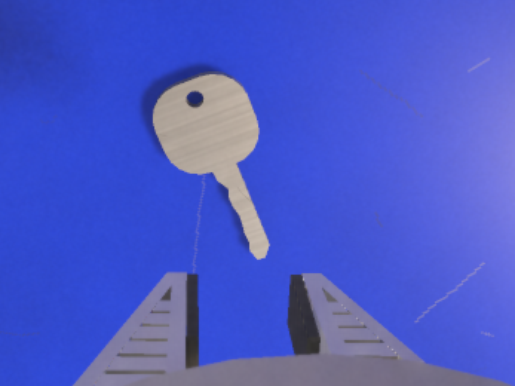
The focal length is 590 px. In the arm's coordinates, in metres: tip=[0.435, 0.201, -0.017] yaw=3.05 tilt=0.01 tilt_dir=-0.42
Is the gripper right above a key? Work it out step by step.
Key: at (212, 138)
Where the gripper would land: (229, 178)
Error right in the picture ≈ -0.004 m
Error up in the picture ≈ 0.010 m
Picture right, in the arm's axes = (cos(yaw), sin(yaw)) = (cos(3.05), sin(3.05)) = (-0.996, 0.091)
Picture up, in the arm's axes = (-sin(yaw), cos(yaw)) = (-0.091, -0.996)
Move = error right × picture right + error up × picture up = -0.004 × (-0.996, 0.091) + 0.010 × (-0.091, -0.996) = (0.003, -0.010) m
Target = tip + move = (0.435, 0.201) + (0.003, -0.010) = (0.438, 0.191) m
Distance to move = √(0.003² + (-0.010)²) = 0.010 m
Lined up (within 0.02 m)? 0.010 < 0.02, so yes
